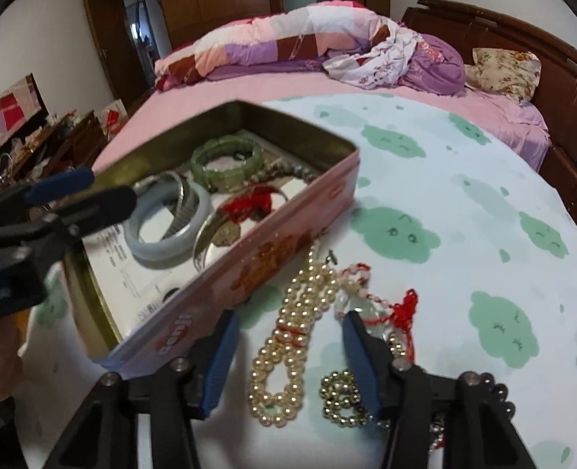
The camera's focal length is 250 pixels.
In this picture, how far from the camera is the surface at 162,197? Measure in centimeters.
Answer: 19.0 centimeters
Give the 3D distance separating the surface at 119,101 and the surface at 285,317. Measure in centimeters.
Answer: 323.7 centimeters
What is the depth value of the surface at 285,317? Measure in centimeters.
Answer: 12.7 centimeters
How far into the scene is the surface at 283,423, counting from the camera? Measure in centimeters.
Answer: 9.4 centimeters
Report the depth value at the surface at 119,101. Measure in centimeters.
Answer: 211.4 centimeters
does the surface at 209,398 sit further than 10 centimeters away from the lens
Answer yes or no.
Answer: no
